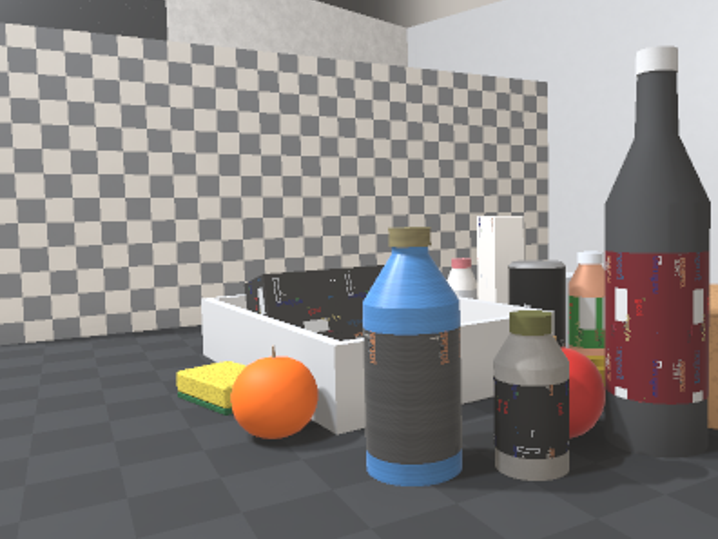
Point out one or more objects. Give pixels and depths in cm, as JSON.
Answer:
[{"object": "bottle", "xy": [532, 400], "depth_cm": 41.2}]

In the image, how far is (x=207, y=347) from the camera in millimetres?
837

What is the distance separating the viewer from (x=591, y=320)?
728 mm

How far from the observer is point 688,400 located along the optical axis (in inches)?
17.20

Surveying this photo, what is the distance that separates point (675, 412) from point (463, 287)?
487 millimetres

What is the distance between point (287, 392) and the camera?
0.50m

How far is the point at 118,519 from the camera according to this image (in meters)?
0.40

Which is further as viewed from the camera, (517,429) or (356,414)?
(356,414)

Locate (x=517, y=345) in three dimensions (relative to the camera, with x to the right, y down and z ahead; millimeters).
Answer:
(110, 53, 422)

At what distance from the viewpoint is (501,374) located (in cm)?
42.5

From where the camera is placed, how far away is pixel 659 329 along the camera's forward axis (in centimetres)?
43.5

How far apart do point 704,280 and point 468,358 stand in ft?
0.75

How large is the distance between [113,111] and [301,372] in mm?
686

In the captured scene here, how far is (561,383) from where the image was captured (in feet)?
1.36

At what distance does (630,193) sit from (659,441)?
183 mm

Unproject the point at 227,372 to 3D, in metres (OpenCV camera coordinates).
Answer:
(-0.129, 0.103, 0.639)
